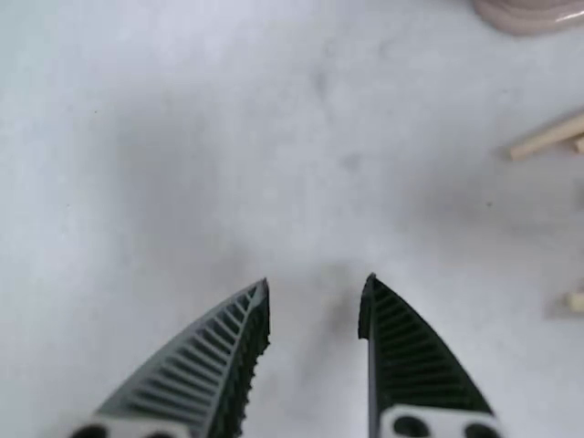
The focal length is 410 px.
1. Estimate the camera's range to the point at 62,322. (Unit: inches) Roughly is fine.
It's 8 in away.
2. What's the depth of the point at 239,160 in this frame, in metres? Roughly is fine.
Depth: 0.18 m.
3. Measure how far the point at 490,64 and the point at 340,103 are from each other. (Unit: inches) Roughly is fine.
My estimate is 2 in.
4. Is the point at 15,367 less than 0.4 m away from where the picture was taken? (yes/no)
Yes
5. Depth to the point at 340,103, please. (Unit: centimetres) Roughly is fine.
Approximately 17 cm.
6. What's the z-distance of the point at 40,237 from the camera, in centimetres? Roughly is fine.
The camera is 22 cm from the point at 40,237.
